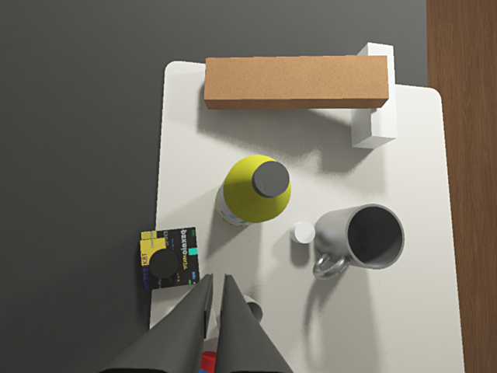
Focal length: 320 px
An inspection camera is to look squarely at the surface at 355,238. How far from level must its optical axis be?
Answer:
approx. 90 deg
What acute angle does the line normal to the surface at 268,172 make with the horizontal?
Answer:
approx. 90 deg
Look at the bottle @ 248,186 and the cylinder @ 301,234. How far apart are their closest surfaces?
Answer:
approx. 2 in
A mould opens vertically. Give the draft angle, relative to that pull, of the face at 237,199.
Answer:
approx. 30 deg
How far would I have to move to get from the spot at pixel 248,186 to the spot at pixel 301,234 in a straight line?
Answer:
approx. 6 in
